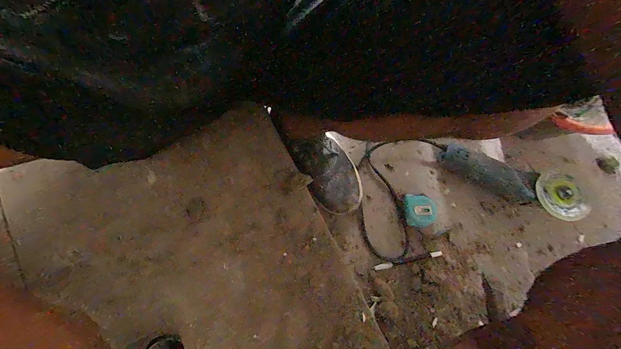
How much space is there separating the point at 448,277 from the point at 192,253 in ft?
1.665

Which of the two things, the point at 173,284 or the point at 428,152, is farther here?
the point at 428,152

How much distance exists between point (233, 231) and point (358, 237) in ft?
0.845

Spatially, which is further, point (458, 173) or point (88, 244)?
point (458, 173)

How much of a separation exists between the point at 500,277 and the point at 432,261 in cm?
14.1

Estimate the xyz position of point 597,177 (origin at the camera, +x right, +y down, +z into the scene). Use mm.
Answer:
(652, 6, 611)

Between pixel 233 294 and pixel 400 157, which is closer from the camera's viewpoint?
pixel 233 294

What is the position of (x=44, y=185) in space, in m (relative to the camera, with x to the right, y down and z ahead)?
(-0.480, 0.020, 0.485)

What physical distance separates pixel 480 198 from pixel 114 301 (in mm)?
735

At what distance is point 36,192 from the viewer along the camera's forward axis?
483 mm

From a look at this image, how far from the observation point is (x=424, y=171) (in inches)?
24.18

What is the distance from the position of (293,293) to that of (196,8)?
500 mm

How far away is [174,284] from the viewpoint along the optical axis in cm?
46.4

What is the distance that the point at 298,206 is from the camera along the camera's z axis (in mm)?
502

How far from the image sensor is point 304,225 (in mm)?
493

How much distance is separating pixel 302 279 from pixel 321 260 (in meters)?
0.047

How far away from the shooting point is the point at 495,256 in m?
0.573

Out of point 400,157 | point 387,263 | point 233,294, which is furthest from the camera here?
point 400,157

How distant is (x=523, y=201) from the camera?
563mm

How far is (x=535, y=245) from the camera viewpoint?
1.884 ft

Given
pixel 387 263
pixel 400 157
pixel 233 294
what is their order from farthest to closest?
pixel 400 157, pixel 387 263, pixel 233 294

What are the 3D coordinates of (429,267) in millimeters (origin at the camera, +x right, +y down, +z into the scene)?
(249, 194, 560)

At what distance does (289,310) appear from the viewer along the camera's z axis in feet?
1.505
